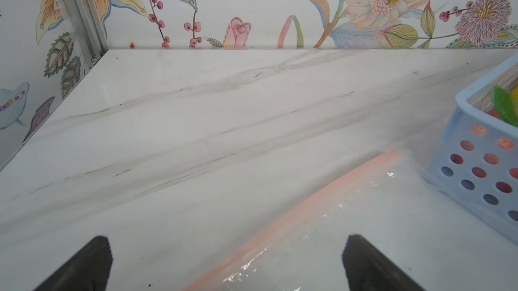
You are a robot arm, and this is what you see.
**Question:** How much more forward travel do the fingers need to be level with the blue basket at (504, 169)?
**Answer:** Approximately 2.8 in

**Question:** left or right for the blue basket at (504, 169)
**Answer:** Right

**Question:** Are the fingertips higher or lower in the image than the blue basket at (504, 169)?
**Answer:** Lower

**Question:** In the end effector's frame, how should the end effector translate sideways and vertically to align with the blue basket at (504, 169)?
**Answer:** Right by 7.5 in, then down by 0.9 in

